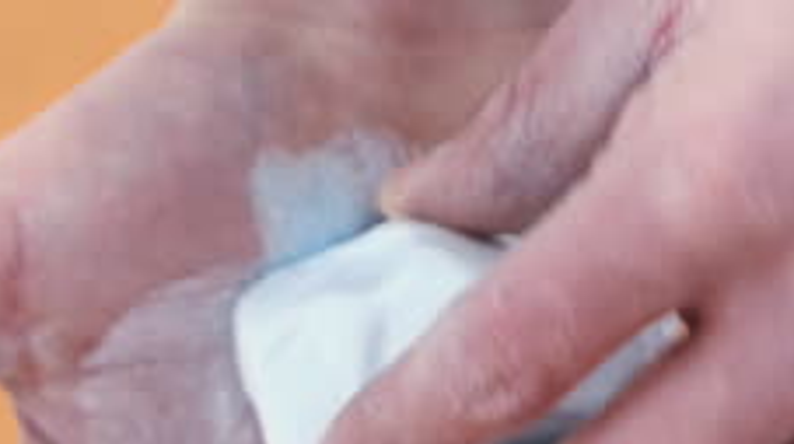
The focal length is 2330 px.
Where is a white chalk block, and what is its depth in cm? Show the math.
Pixel: (369, 333)
Edge pixels: (239, 347), (683, 333)
Size in the image = sqrt((683 - 239)**2 + (347 - 333)**2) = 444 px
Physical size ~ 5.8 cm
Depth = focal length * physical size / size in the image = 2330 * 5.8 / 444 = 30.4 cm
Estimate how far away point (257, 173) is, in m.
0.329
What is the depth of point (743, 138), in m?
0.266
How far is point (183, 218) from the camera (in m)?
0.321
